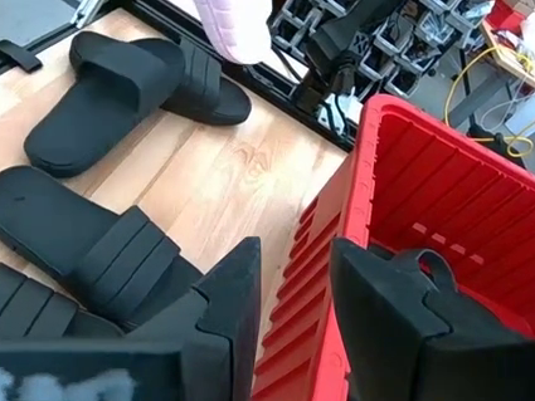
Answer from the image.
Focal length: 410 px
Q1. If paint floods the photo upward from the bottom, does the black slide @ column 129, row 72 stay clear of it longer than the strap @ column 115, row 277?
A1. yes

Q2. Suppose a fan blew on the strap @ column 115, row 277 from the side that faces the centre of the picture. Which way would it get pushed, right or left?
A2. left

